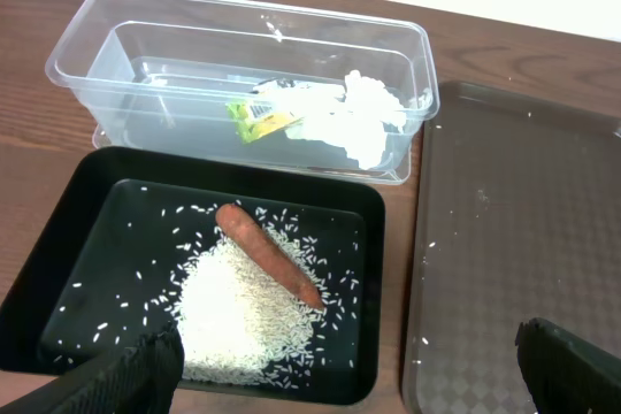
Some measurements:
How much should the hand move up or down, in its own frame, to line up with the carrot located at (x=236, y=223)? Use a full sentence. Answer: In the gripper's own frame, the vertical correction needed to align with the carrot located at (x=236, y=223) is 82 millimeters down.
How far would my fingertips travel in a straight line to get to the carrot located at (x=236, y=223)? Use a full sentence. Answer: The gap between the jaw tips and the carrot located at (x=236, y=223) is about 246 millimeters.
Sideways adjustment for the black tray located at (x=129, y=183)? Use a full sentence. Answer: Laterally, the black tray located at (x=129, y=183) lies away from the gripper tips by 210 millimeters left.
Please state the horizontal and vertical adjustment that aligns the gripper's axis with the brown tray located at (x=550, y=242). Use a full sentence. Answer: The sideways and vertical offset from the gripper's axis to the brown tray located at (x=550, y=242) is 214 millimeters right and 133 millimeters down.
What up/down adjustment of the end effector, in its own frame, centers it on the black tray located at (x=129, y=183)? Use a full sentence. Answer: The up/down offset of the black tray located at (x=129, y=183) from the tool axis, in gripper coordinates, is 64 millimeters down.
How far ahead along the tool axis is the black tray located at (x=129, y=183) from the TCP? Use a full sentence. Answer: The black tray located at (x=129, y=183) lies ahead of the gripper tips, along the gripper axis, by 260 millimeters.
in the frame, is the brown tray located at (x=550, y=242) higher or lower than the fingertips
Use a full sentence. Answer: In the frame, the brown tray located at (x=550, y=242) appears higher than the fingertips.
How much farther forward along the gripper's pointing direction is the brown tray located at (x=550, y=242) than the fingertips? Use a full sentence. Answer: The forward distance from the fingertips along the approach axis to the brown tray located at (x=550, y=242) is 266 millimeters.
